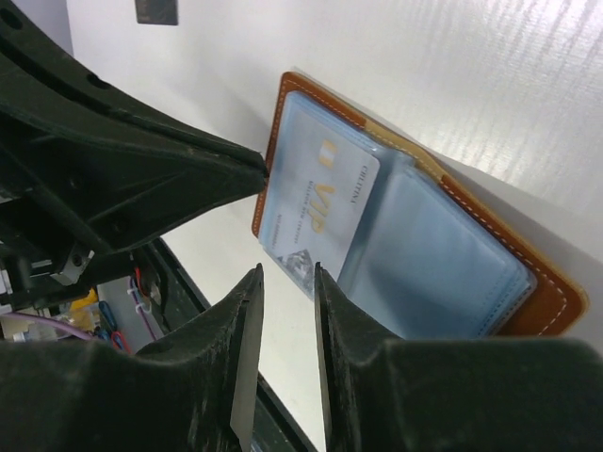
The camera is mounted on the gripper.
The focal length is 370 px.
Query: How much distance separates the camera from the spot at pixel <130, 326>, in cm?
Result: 66.2 centimetres
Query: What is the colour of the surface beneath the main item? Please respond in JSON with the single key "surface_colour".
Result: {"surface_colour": "white"}
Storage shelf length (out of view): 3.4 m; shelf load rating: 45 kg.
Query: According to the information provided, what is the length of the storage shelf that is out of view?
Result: The storage shelf is 3.4 m long.
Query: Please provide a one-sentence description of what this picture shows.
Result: Black gripper parts are positioned near an open, wallet-like item with a light blue interior and brown edges, which holds a card marked VIP and rests on a pale surface.
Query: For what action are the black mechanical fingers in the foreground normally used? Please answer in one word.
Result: Grasping
